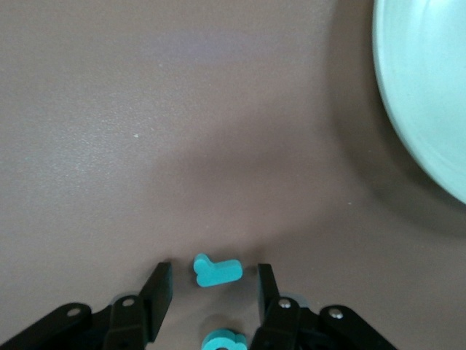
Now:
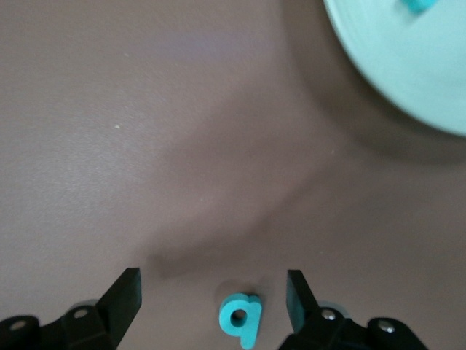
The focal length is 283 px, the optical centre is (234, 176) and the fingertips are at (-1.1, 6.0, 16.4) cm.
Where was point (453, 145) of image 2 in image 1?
out of view
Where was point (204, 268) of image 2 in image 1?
[196, 297]
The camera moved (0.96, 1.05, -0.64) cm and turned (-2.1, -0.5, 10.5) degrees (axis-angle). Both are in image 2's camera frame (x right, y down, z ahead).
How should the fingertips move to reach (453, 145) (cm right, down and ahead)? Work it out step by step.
In image 1: out of view, so can't triangulate
Depth by eye ≈ 16.8 cm
Right of the camera ≈ 13.2 cm
Down from the camera ≈ -1.8 cm
Offset = (right, down, depth) − fingertips = (13.2, -1.8, 16.8) − (-1.1, 6.0, 16.4) = (14.3, -7.8, 0.4) cm
Between the fingers? no
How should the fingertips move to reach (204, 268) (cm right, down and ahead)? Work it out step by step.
In image 1: (196, 297)
Lens distortion: small
Without the rotation = (196, 297) rotated by (2.1, 0.5, -10.5) degrees = (220, 289)
Parallax in y = 289 − 268 = 21 px
Pixels from centre = 289 − 176 = 113 px
Depth = (focal length × move down − pixels from centre × move ahead) / parallax = (283 × 1.05 − 113 × (-0.64)) / 21 = (297.15 − (-72.32)) / 21 = 369.47 / 21 = 17.6 cm
Right of the camera = (x − centre x) × depth / focal length = (204 − 234) × 17.6 / 283 = -1.9 cm
Down from the camera = (y − centre y) × depth / focal length = (268 − 176) × 17.6 / 283 = 5.7 cm
Offset = (right, down, depth) − fingertips = (-1.9, 5.7, 17.6) − (-1.1, 6.0, 16.4) = (-0.8, -0.3, 1.2) cm
Between the fingers? maybe
